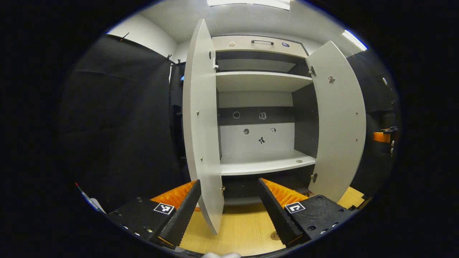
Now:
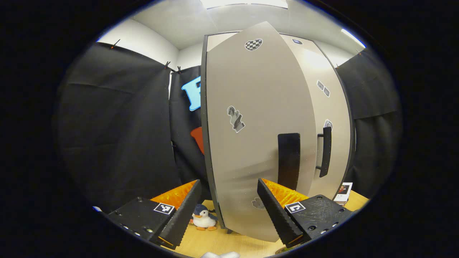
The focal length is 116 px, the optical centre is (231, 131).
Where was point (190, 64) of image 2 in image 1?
hidden
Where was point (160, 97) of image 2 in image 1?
[161, 86]
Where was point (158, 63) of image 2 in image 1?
[160, 56]
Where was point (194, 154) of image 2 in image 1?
hidden
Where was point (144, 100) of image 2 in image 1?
[147, 89]
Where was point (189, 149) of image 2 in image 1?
hidden
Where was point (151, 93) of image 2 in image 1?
[153, 83]
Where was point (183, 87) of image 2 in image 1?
[182, 78]
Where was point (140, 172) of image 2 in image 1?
[141, 155]
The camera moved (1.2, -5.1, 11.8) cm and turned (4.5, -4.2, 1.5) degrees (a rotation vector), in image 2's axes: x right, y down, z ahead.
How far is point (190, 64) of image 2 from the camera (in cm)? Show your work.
Match in image 1: hidden, so can't triangulate
Estimated depth: about 140.1 cm
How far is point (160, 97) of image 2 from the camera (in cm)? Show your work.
Match in image 1: (161, 86)
Lens distortion: too large to triangulate
Estimated depth: about 82.3 cm
